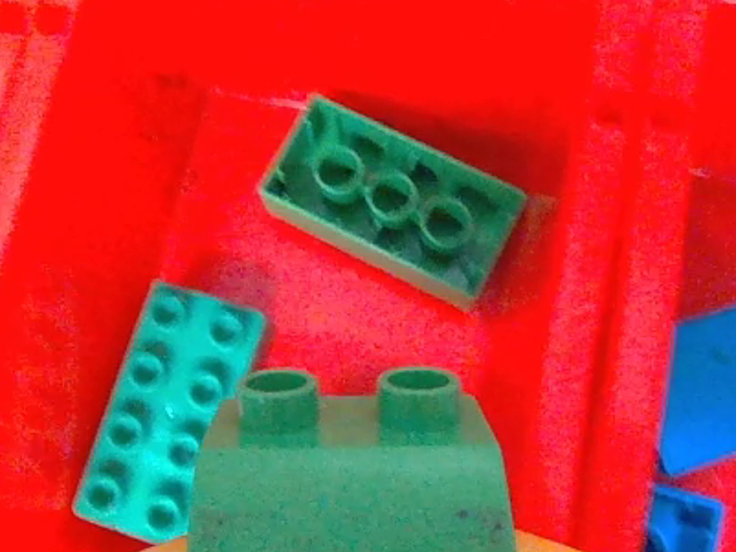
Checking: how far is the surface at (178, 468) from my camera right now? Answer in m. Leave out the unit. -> 0.176
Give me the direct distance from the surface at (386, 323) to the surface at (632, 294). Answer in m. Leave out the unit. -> 0.088
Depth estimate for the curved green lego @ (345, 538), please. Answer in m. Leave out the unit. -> 0.071
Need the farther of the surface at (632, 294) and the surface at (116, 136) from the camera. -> surface at (116, 136)
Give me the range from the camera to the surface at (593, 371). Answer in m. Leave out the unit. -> 0.126
